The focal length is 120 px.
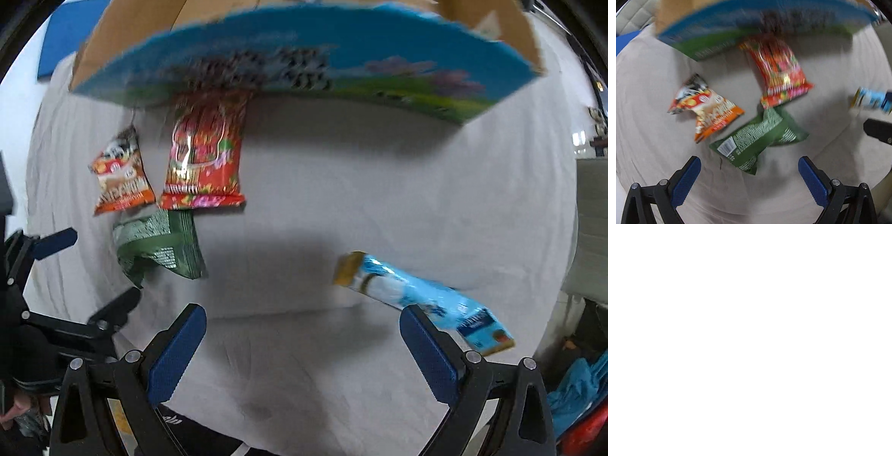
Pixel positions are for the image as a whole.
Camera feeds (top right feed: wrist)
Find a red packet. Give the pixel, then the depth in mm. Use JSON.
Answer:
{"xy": [779, 73], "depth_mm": 136}

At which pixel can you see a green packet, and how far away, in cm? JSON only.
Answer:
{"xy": [757, 137], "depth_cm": 13.8}

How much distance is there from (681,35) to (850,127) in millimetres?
275

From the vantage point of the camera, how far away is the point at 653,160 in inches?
6.98

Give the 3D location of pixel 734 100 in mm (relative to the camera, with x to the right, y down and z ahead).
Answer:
(-27, -16, 168)

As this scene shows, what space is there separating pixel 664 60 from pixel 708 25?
152 millimetres

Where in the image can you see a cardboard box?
(767, 15)

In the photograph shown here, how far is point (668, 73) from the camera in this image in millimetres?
172

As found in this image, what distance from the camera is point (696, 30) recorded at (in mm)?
93

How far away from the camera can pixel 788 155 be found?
16.6 cm

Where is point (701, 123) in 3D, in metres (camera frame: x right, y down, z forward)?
(-0.068, 0.014, 0.143)

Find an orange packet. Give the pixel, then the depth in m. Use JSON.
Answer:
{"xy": [707, 108], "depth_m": 0.150}

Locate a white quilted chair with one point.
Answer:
(635, 19)

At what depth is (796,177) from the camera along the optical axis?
16.5 centimetres

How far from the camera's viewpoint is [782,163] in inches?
6.55

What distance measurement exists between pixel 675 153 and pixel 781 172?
188mm

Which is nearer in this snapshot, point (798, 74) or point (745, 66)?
point (798, 74)

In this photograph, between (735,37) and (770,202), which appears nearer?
(735,37)

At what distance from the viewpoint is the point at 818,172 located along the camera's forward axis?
7.3 centimetres

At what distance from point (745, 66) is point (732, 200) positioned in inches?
9.09

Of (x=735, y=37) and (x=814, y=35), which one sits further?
(x=814, y=35)

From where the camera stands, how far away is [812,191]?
0.070 meters
